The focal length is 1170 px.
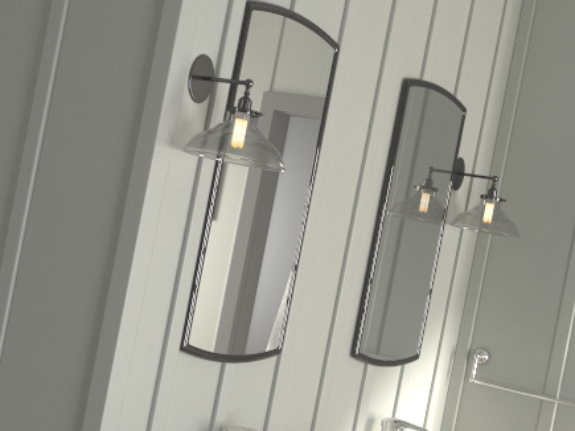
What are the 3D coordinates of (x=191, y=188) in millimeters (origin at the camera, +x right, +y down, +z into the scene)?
(-220, -61, 2701)

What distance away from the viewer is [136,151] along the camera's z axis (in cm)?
259

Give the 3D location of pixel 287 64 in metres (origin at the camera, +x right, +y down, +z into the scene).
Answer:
(0.00, -0.37, 2.91)

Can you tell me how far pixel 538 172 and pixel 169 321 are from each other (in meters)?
1.73

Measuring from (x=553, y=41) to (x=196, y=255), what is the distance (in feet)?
5.97

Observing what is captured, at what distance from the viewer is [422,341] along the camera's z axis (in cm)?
375

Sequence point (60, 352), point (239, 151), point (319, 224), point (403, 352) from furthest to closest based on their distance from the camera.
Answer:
point (403, 352) > point (319, 224) > point (60, 352) > point (239, 151)

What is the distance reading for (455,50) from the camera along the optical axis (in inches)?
145

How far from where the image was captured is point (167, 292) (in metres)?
2.69

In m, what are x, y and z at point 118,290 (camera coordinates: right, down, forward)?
(-0.37, 0.16, 2.57)

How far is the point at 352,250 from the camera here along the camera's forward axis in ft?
10.9

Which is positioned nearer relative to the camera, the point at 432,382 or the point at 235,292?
the point at 235,292

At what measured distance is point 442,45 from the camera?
361 cm

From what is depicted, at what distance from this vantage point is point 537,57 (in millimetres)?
4009

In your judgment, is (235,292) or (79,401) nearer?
(79,401)

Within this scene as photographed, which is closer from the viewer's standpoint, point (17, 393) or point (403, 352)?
point (17, 393)

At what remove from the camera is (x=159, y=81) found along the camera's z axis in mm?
2580

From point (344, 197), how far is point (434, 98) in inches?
20.9

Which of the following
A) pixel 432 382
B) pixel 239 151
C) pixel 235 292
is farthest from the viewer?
pixel 432 382

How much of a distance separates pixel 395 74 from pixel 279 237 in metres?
0.70

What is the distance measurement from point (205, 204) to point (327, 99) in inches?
21.0

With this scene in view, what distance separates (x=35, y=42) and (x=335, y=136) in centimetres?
83

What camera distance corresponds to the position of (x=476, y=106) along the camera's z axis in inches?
152
